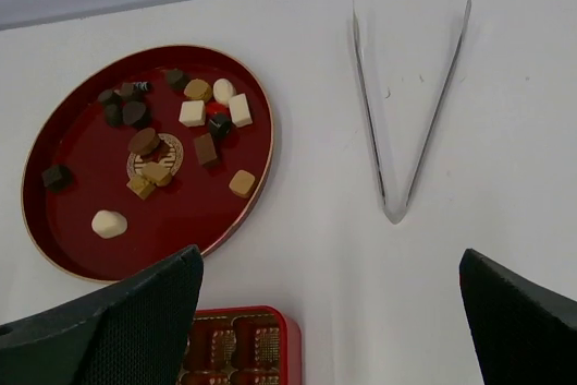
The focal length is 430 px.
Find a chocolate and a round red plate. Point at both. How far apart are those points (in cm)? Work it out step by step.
Chocolate: at (135, 112), depth ≈ 50.3 cm
Round red plate: at (196, 211), depth ≈ 45.7 cm
Difference in the image plane ≈ 14.6 cm
Depth difference = 50.3 - 45.7 = 4.6 cm
Distance = sqrt(difference in the image plane^2 + depth difference^2) = sqrt(14.6^2 + 4.6^2) = 15.3 cm
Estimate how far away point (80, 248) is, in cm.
46.2
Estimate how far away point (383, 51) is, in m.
0.51
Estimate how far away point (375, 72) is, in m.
0.50
